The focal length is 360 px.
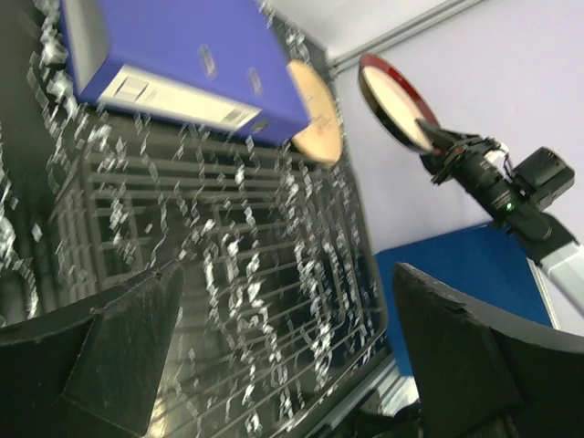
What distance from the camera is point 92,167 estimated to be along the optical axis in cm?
33.6

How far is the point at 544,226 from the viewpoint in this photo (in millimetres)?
485

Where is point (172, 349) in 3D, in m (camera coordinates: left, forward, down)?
(0.125, 0.364, 0.130)

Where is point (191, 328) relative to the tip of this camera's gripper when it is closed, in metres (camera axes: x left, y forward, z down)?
(0.110, 0.239, 0.096)

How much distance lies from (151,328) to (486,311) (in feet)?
0.325

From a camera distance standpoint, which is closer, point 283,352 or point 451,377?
point 451,377

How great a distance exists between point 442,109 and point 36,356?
87.0cm

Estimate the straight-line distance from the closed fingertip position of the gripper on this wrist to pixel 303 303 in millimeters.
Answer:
427

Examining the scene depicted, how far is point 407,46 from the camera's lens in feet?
2.724

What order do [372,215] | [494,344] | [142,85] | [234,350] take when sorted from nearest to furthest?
[494,344] → [142,85] → [234,350] → [372,215]

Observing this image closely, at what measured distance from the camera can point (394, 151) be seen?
2.815 feet

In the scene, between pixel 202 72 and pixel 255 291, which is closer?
pixel 202 72

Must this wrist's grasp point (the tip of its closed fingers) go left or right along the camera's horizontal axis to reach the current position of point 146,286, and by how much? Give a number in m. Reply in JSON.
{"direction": "left", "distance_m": 0.044}

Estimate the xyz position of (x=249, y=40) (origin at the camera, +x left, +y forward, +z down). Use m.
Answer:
(0.061, 0.493, -0.254)

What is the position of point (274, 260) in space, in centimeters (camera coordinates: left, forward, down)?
(2.8, 52.6, 5.6)

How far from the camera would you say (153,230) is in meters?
0.375

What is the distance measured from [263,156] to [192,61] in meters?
0.206

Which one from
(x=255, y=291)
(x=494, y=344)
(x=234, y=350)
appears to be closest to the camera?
(x=494, y=344)

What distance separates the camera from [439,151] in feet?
1.866

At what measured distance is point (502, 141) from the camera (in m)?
0.730

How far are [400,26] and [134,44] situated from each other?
2.301 feet

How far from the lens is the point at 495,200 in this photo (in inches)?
21.02

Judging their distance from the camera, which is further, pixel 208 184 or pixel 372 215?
pixel 372 215

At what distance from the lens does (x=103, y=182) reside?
0.342 meters

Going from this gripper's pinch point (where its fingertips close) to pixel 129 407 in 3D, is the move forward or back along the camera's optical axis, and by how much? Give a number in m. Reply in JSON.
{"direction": "back", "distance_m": 0.050}

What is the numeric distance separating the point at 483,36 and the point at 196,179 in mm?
691

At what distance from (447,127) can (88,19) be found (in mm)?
710
